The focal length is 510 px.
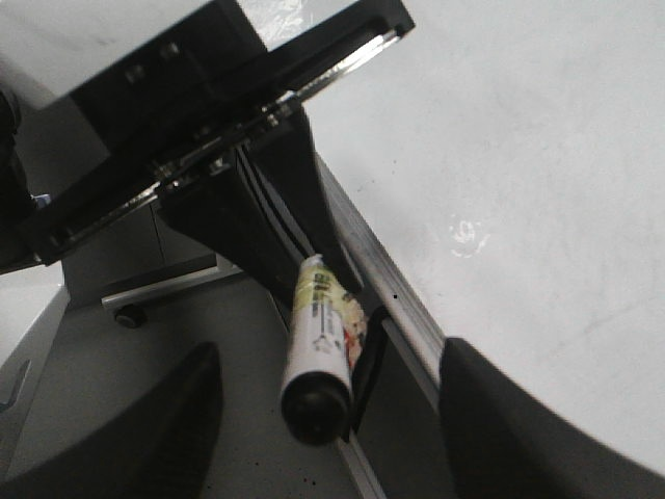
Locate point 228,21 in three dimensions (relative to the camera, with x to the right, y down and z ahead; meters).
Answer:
(-0.034, -0.068, 0.161)

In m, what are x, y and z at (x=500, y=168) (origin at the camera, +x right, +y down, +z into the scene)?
(0.094, -0.040, 0.292)

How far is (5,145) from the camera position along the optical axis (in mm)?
328

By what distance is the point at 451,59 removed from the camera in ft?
1.098

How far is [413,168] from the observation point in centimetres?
32.9

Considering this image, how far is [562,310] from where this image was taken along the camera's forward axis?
251mm

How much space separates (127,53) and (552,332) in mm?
224

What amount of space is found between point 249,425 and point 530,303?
40.68 inches

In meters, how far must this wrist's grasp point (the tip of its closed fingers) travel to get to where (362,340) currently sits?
0.039

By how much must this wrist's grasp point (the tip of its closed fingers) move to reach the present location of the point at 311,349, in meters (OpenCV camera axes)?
(-0.007, -0.006, 0.003)

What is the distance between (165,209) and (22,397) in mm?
373

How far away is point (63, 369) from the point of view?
4.238ft

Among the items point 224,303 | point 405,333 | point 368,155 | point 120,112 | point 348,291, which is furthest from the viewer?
point 224,303

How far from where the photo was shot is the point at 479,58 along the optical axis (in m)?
0.321

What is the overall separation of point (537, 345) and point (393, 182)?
137 mm

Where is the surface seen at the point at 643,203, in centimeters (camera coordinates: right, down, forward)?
(14.5, -1.7, 24.3)

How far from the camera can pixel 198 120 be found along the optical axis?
0.535ft

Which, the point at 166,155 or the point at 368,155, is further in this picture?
the point at 368,155

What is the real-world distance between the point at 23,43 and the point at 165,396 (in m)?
0.070

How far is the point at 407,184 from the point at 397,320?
0.291ft

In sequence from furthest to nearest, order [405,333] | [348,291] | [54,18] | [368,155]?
[368,155] → [405,333] → [348,291] → [54,18]

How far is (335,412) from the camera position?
4.19 inches

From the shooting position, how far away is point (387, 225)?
0.329m

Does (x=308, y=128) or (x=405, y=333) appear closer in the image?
(x=308, y=128)

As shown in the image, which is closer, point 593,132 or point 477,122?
point 593,132

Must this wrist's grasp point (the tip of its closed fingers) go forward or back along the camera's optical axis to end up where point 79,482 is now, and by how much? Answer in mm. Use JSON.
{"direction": "back", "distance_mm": 55}

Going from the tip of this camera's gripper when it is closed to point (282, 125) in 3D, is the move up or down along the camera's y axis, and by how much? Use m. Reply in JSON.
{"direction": "up", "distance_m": 0.069}
